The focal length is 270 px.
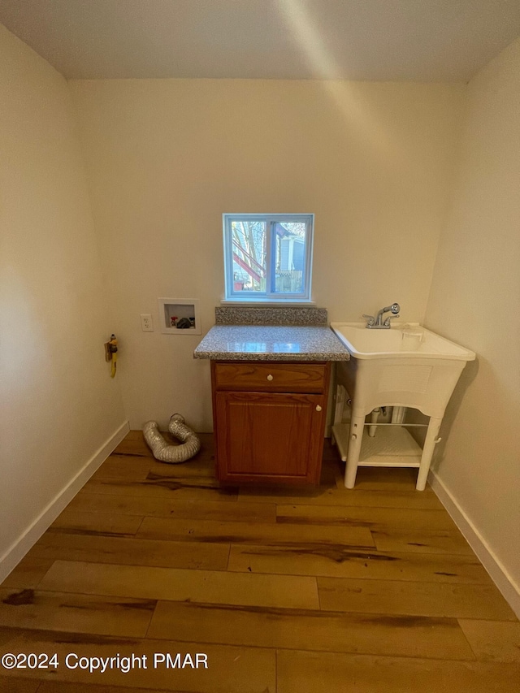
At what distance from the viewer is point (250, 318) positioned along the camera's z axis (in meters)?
1.72

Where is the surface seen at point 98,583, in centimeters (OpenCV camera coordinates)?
(-65, 96, 111)

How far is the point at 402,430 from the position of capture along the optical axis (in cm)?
180

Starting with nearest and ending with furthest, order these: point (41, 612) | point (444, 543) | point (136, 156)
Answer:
point (41, 612) < point (444, 543) < point (136, 156)

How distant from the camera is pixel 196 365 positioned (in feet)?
6.13

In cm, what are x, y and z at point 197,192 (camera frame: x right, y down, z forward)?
(-36, -88, 156)

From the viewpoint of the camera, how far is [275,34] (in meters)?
1.11

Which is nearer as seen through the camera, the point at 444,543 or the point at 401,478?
the point at 444,543

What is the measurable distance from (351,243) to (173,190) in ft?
3.52

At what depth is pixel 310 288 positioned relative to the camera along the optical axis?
66.9 inches

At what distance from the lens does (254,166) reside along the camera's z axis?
1519 mm

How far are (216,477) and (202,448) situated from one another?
0.41m

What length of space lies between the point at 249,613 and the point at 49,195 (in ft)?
6.52

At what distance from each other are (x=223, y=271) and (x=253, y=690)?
1740 mm

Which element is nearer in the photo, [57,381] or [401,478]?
[57,381]

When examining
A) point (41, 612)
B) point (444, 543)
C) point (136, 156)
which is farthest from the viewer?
point (136, 156)

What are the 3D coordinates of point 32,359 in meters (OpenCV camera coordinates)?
(-1.03, 0.06, 1.24)

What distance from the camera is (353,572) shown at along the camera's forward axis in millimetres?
1156

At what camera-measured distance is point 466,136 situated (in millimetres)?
1383

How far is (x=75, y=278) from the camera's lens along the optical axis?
1483 millimetres

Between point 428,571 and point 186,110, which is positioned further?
point 186,110

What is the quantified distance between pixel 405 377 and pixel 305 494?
0.85 meters

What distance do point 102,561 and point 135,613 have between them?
0.94 ft
